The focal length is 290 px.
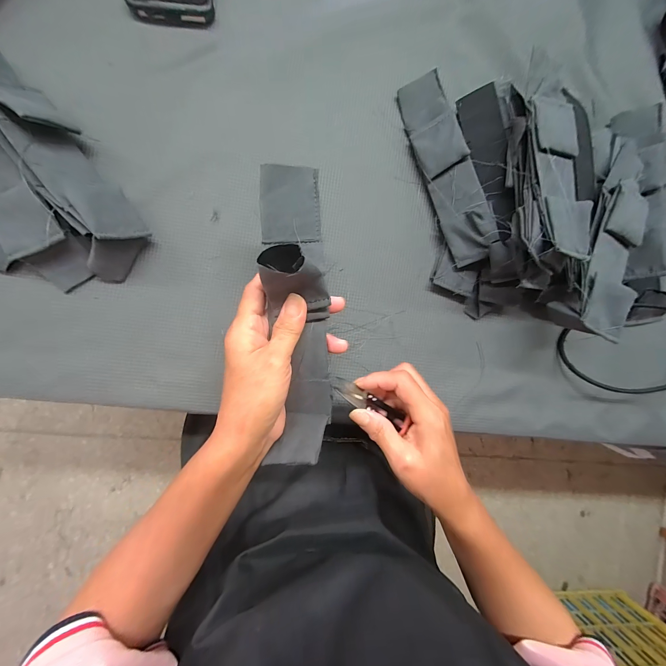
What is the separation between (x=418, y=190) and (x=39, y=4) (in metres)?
0.390

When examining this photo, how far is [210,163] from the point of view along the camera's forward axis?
0.966 feet

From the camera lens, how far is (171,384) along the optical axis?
0.300 meters

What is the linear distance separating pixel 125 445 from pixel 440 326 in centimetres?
123.5

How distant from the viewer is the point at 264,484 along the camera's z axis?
1.051 feet

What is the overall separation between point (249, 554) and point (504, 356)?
1.070 feet

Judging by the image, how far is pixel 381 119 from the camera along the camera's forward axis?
323 mm

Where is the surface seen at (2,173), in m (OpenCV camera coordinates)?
(-0.271, -0.131, 0.240)

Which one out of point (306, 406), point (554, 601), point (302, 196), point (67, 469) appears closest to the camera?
point (302, 196)

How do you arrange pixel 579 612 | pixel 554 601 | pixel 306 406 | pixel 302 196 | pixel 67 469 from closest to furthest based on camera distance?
pixel 302 196, pixel 306 406, pixel 554 601, pixel 67 469, pixel 579 612

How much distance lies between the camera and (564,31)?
349mm

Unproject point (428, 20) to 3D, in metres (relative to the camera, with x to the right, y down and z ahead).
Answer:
(0.107, -0.351, 0.329)

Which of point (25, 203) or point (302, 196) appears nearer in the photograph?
point (302, 196)

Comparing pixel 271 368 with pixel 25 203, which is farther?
pixel 25 203

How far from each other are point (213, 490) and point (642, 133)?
569 millimetres

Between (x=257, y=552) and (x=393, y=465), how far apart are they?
13.1 cm

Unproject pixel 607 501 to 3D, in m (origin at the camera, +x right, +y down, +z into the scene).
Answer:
(1.284, 0.788, 1.370)

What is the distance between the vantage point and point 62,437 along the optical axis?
107.4 centimetres

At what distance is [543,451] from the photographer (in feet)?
4.249

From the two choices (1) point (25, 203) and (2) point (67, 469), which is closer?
(1) point (25, 203)

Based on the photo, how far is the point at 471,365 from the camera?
343mm

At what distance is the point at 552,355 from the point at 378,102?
35.7 cm

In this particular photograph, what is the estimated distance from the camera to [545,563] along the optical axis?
1339 mm
